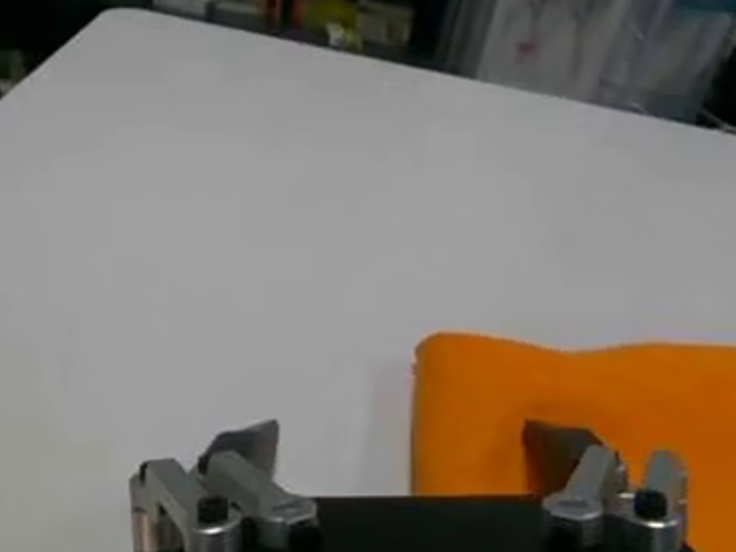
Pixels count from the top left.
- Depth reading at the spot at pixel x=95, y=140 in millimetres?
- 386mm
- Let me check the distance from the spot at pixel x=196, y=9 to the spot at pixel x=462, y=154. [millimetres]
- 1362mm
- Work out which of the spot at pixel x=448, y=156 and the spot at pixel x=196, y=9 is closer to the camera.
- the spot at pixel x=448, y=156
